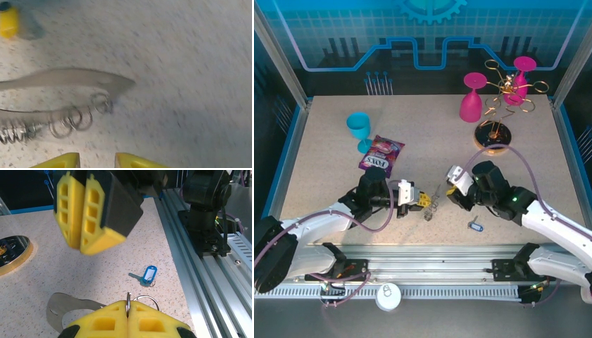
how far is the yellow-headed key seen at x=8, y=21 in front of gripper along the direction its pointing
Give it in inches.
About 8.5 in, forward only.
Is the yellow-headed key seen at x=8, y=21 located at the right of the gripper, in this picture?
no
